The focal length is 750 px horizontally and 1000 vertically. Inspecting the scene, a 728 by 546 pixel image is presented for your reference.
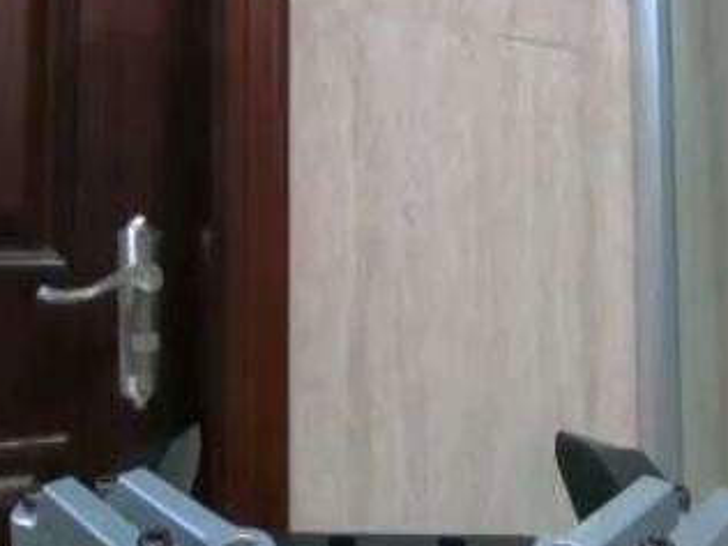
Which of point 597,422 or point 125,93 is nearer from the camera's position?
point 125,93

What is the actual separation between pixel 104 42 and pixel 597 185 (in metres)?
0.611

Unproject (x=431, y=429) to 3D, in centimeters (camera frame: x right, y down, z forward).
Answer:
(7.6, 12.7, 84.3)

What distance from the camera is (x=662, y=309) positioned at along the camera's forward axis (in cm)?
97.2

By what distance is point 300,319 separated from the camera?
2.534 ft

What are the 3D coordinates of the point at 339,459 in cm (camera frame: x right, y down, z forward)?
(-2.4, 14.2, 79.1)

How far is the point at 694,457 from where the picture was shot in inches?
40.25

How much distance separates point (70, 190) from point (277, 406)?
270 mm

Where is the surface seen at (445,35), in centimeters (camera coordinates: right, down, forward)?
(9.6, -20.8, 86.2)

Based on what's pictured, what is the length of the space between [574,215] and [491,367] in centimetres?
19.0

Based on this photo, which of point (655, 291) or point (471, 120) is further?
point (655, 291)

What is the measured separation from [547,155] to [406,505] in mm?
361

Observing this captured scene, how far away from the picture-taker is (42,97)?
749 mm

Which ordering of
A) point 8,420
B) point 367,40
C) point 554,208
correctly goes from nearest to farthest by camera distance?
1. point 8,420
2. point 367,40
3. point 554,208

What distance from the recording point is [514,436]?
0.896m

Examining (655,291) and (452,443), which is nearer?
(452,443)

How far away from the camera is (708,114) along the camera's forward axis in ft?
3.486

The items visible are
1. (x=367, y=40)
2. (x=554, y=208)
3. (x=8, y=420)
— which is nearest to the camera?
(x=8, y=420)

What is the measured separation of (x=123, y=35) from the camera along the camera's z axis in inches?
30.96

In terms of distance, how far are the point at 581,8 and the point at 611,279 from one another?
265mm

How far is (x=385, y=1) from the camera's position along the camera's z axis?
0.827 metres

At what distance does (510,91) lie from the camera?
2.966ft

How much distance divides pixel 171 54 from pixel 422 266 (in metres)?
0.327
